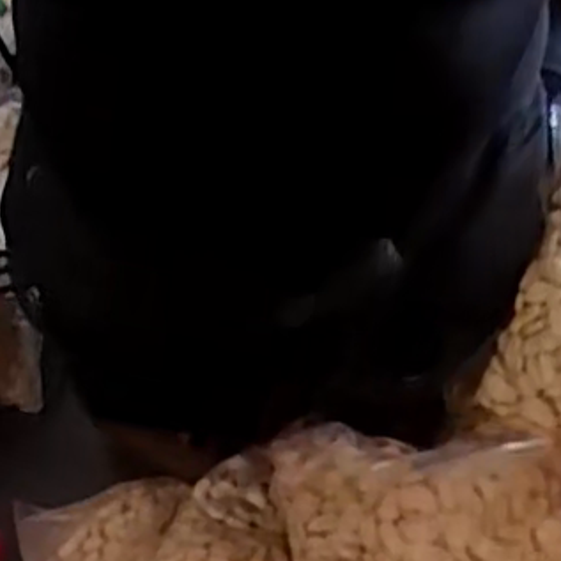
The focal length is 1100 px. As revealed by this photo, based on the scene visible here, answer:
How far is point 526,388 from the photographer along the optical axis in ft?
2.265

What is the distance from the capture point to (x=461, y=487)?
685 millimetres

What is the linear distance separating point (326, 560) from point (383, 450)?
7.8cm

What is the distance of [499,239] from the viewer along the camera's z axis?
2.316ft

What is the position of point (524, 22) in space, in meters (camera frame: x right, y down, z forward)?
(0.149, -0.159, 0.689)

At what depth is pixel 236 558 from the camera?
75.1 cm

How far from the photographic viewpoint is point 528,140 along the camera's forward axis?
0.707 metres

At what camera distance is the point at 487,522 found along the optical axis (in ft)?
2.221

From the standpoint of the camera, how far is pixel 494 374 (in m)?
0.710

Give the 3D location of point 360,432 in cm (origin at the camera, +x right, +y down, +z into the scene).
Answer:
(5.0, 9.8, 71.2)

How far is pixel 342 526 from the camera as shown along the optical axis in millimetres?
690

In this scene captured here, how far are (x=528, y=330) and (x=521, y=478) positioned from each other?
0.092 meters

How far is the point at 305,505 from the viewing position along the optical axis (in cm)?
71.8

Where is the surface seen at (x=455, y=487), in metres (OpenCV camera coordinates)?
(0.107, 0.127, 0.686)
